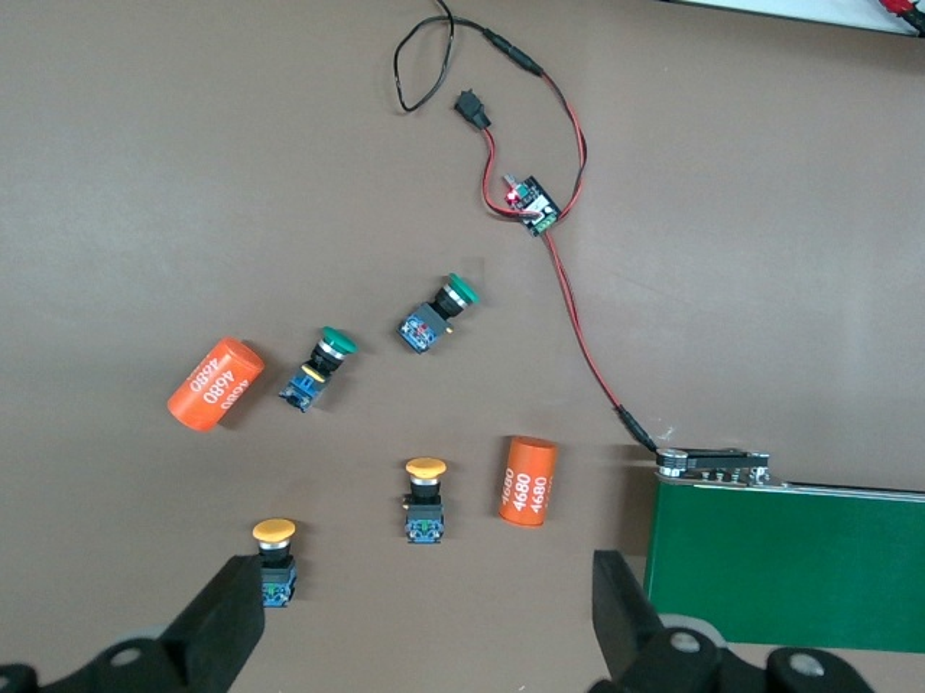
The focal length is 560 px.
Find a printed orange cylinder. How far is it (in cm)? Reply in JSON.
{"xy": [217, 383], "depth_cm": 50.4}
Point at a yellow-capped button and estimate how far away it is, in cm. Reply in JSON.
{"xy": [422, 468], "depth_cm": 53.5}
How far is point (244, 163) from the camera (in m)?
0.529
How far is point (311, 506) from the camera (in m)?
0.561
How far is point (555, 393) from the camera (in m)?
0.567
